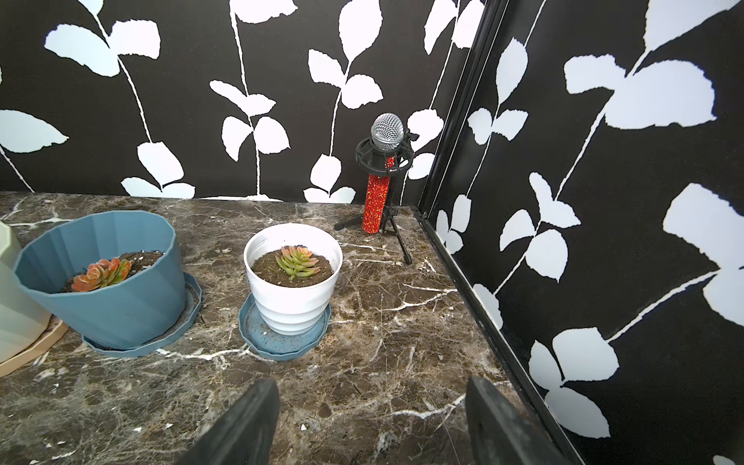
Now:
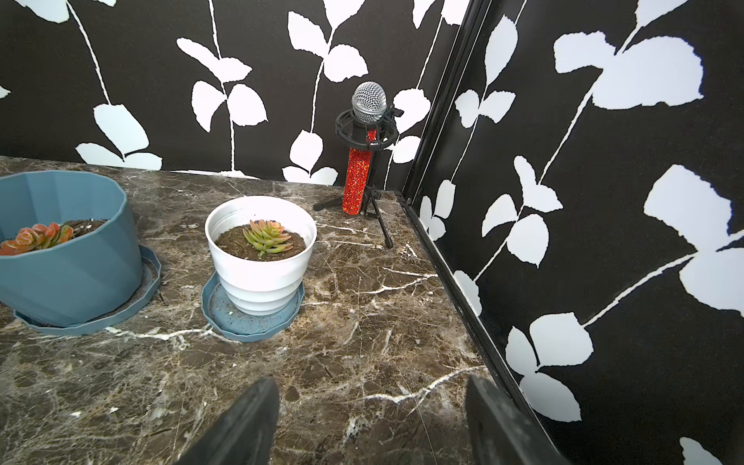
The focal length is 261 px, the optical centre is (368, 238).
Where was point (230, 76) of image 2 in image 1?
[256, 110]
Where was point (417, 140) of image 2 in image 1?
[432, 156]
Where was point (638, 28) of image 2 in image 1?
[647, 52]
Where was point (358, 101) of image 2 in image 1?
[377, 132]
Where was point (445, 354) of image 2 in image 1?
[468, 369]
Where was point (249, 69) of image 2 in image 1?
[273, 102]
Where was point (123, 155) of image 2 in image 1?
[161, 186]
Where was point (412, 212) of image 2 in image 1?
[428, 226]
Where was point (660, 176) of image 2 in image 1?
[677, 194]
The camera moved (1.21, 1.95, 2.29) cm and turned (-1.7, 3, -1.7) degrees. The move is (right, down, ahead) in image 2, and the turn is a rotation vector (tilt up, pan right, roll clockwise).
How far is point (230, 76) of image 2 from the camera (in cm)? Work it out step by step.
Same point in image 1: (256, 110)
Lens distortion: small, but non-square pixels can throw off triangulation
Estimated depth: about 51.1 cm
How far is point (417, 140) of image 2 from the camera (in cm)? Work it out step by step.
Same point in image 1: (432, 156)
Lens distortion: small
Without the rotation = (432, 156) rotated by (1.7, -3, 1.7) degrees = (421, 150)
Parallax in y = 150 - 140 = 10 px
Pixels from centre = 150 - 238 = -88 px
Depth = (focal length * move down - pixels from centre * move ahead) / parallax = (261 * 1.95 - (-88) * 2.29) / 10 = (508.95 - (-201.52)) / 10 = 710.47 / 10 = 71.0 cm
